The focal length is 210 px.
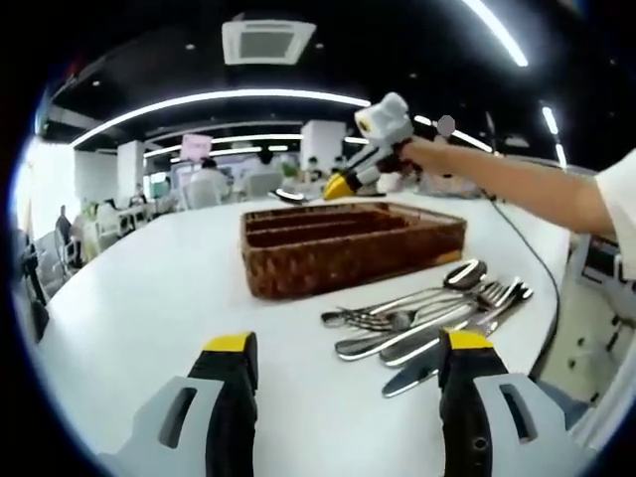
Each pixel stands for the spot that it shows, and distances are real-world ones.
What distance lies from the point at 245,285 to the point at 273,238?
0.072m

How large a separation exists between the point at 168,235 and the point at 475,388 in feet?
2.059

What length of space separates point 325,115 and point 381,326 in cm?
424.6

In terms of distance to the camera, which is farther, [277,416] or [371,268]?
[371,268]

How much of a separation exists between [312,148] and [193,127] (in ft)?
7.856

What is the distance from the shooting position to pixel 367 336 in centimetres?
14.7

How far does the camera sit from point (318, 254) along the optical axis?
0.202 m

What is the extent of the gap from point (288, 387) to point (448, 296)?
0.567 ft

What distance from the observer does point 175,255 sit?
0.299m

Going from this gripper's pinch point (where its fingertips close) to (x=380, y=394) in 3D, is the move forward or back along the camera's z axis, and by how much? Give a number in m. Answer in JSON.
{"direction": "back", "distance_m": 0.026}

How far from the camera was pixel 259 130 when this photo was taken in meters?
3.576

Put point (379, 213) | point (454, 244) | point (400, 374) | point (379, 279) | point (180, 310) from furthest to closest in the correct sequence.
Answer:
point (379, 213), point (454, 244), point (379, 279), point (180, 310), point (400, 374)

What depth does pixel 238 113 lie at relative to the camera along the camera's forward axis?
3032 millimetres

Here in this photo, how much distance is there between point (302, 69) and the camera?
7.132ft

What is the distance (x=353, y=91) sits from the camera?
2.820 metres

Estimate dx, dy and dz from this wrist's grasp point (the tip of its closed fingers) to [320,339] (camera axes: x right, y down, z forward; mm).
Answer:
(-9, 20, 22)

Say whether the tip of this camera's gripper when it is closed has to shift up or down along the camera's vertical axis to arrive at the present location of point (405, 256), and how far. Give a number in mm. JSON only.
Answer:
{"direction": "up", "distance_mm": 36}

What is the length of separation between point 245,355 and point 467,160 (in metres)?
0.348

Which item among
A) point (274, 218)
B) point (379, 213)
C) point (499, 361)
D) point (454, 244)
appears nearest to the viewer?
point (499, 361)

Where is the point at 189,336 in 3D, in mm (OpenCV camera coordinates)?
(-122, 75, 131)

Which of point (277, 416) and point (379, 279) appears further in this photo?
point (379, 279)

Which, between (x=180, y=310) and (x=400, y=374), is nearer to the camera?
(x=400, y=374)

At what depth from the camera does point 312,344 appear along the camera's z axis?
0.141 m

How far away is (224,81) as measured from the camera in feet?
6.861

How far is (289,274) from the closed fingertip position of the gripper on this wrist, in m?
0.084

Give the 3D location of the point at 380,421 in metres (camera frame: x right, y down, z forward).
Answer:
(0.023, 0.092, 0.080)

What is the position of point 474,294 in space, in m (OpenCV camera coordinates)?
(0.149, 0.053, 0.188)
